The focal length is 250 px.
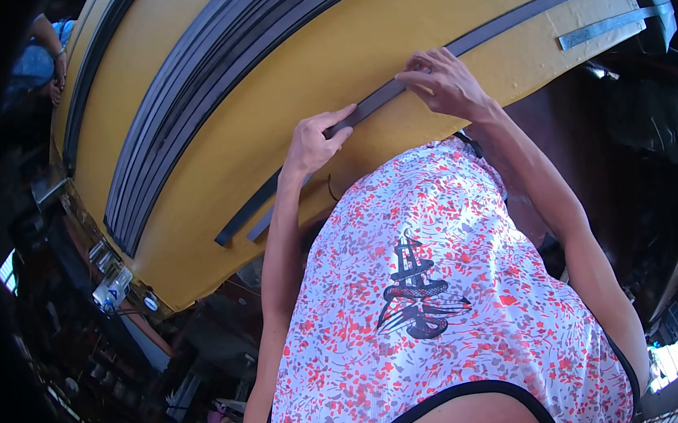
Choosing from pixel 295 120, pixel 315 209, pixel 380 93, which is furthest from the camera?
pixel 315 209

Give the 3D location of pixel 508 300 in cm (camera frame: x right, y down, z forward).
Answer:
(13.7, 7.6, 16.2)

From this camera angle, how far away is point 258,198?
0.54 meters

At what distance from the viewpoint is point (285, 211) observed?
0.38 m

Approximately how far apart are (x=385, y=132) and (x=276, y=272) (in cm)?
30.2

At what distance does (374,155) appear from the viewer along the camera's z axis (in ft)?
1.48

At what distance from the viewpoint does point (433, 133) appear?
414 mm

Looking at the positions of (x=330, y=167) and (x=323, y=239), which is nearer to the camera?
(x=323, y=239)

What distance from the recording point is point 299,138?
0.37 metres

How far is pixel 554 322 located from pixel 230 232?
2.103 feet

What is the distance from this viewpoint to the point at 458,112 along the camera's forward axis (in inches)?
12.57

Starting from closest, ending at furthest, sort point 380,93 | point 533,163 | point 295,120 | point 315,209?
point 533,163 → point 380,93 → point 295,120 → point 315,209

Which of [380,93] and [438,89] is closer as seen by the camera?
[438,89]

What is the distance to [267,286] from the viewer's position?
1.249ft

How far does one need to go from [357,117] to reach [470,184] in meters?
0.22

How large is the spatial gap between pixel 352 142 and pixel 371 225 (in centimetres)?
20.7

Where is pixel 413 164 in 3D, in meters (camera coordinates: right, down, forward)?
(0.102, -0.065, 0.333)

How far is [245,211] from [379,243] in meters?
0.39

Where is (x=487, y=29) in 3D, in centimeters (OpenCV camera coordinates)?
(24.2, -31.3, 28.6)

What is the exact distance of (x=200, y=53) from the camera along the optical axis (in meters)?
0.34

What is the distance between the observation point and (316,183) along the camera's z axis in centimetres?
48.9

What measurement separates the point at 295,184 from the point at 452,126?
0.952 ft
